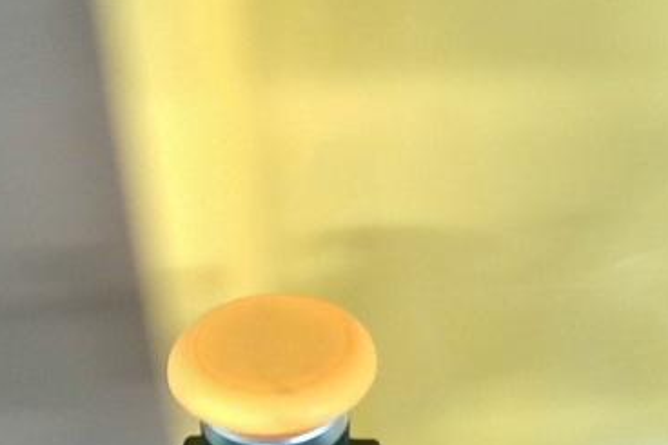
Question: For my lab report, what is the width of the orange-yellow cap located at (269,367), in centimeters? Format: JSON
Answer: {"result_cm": 3.8}

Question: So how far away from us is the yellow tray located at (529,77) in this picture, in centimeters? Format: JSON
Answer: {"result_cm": 18.5}

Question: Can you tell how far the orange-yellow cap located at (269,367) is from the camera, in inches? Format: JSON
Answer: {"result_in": 5.1}

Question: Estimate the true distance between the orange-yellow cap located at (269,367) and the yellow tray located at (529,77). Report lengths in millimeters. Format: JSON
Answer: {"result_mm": 107}

